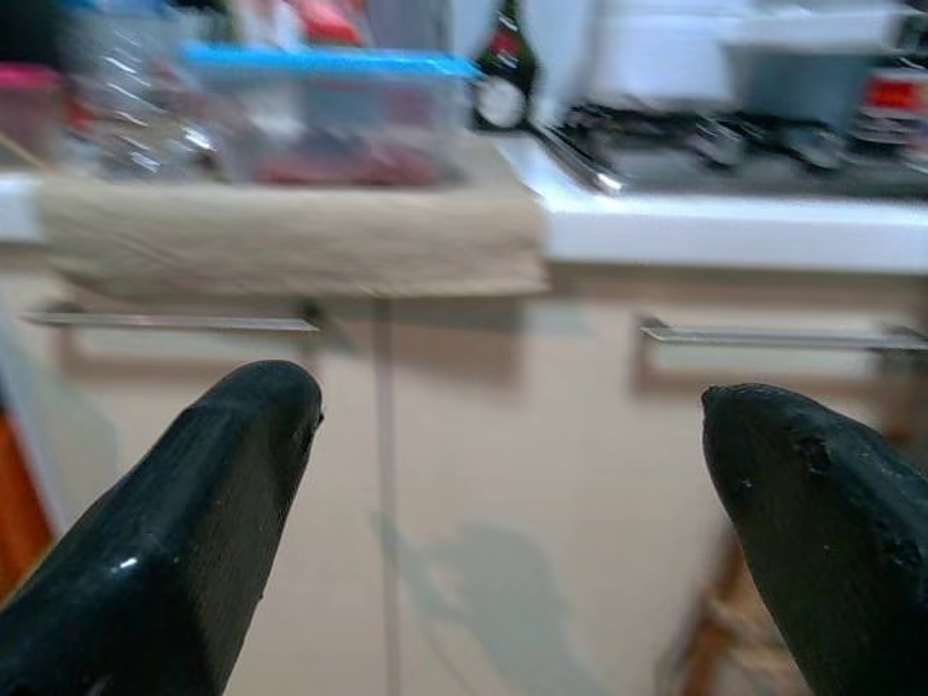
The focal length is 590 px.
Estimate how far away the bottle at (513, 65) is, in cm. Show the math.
Real size ~ 8.0 cm
Edge pixels: (477, 64), (538, 67)
Size in pixels = sqrt((538 - 477)**2 + (67 - 64)**2) = 61 px
Depth = focal length * real size / size in pixels = 590 * 8.0 / 61 = 77.4 cm
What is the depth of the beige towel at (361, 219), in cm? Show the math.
Real size ~ 32.4 cm
Edge pixels: (46, 230), (543, 214)
Size in pixels = sqrt((543 - 46)**2 + (230 - 214)**2) = 497 px
Depth = focal length * real size / size in pixels = 590 * 32.4 / 497 = 38.5 cm
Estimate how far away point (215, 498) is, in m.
0.064
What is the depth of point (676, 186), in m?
0.414
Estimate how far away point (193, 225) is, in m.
0.377
